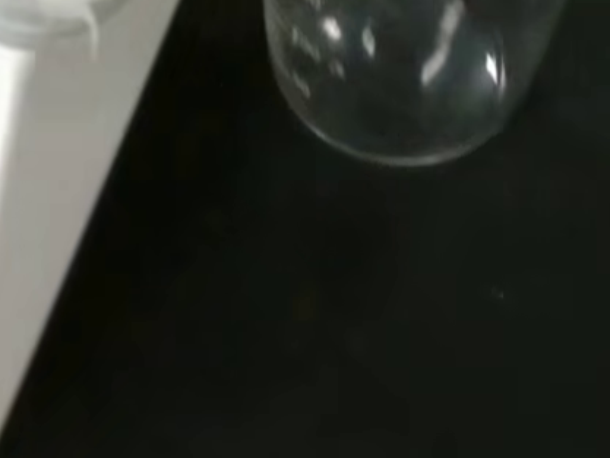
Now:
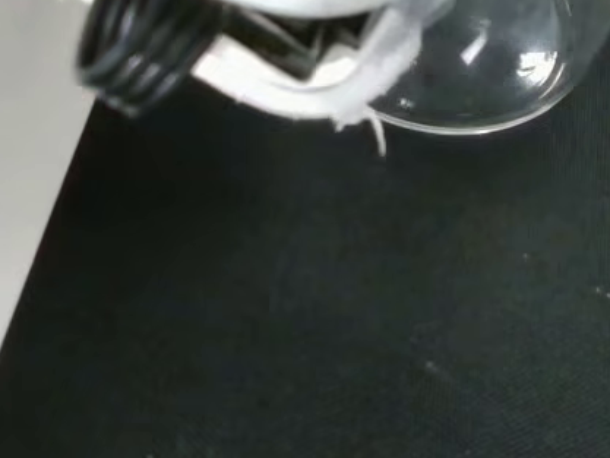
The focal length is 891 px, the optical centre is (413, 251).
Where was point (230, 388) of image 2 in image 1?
[211, 349]
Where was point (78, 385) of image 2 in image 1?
[104, 340]
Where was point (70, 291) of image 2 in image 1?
[102, 271]
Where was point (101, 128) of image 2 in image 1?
[131, 145]
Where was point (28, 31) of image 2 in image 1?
[75, 99]
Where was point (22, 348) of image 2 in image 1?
[67, 311]
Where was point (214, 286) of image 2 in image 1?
[206, 272]
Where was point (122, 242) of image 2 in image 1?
[141, 235]
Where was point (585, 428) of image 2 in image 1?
[469, 396]
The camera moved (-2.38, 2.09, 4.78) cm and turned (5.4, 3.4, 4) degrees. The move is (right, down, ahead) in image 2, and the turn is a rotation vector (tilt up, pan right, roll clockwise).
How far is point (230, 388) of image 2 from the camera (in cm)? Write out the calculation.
In image 1: (211, 349)
Lens distortion: small
Corrected for the turn = (211, 349) rotated by (-5.4, -3.4, -4) degrees = (161, 454)
Parallax in x = 161 − 230 = -69 px
Pixels from centre = 161 − 413 = -252 px
Depth = (focal length × move right − pixels from centre × move ahead) ÷ parallax = (891 × (-2.38) − (-252) × 4.78) ÷ (-69) = (-2120.58 − (-1204.56)) ÷ (-69) = -916.02 ÷ (-69) = 13.3 cm
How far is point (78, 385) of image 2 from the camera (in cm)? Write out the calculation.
In image 1: (104, 340)
Lens distortion: small
Corrected for the turn = (104, 340) rotated by (-5.4, -3.4, -4) degrees = (48, 453)
Parallax in y = 453 − 385 = 68 px
Pixels from centre = 453 − 251 = 202 px
Depth = (focal length × move down − pixels from centre × move ahead) ÷ parallax = (891 × 2.09 − 202 × 4.78) ÷ 68 = (1862.19 − 965.56) ÷ 68 = 896.63 ÷ 68 = 13.2 cm
